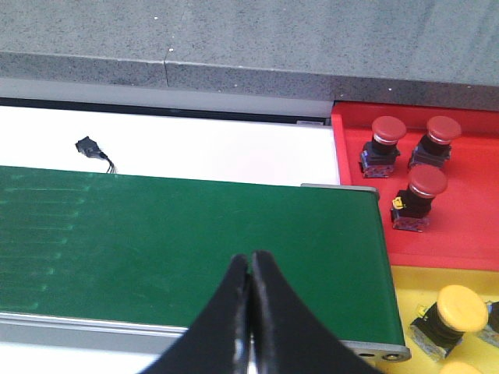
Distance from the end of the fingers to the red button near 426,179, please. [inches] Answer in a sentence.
The gap is 12.9 inches.
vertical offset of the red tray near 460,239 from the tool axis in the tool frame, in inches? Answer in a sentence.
The up/down move of the end effector in its own frame that lines it up with the red tray near 460,239 is 5.7 inches down.
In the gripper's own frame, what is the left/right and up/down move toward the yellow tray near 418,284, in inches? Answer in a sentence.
To center the yellow tray near 418,284 on the tool axis, the gripper moves 6.5 inches to the right and 6.5 inches down.
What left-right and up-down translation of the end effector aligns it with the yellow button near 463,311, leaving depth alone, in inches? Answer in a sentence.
Move the gripper 6.5 inches to the right and 5.2 inches down.
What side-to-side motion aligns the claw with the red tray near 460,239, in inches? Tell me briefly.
For the red tray near 460,239: 9.2 inches to the right.
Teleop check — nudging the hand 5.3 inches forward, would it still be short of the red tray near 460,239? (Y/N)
Y
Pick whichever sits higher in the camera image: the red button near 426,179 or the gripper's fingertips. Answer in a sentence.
In the camera image, the red button near 426,179 appears higher than the gripper's fingertips.
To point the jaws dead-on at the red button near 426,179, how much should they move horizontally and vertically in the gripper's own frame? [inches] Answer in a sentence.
The sideways and vertical offset from the gripper's axis to the red button near 426,179 is 6.9 inches to the right and 2.7 inches down.
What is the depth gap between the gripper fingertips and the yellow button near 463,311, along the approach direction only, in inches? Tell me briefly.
Something like 5.9 inches.
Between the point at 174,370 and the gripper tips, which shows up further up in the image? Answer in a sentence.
In the image, the gripper tips appear further up.
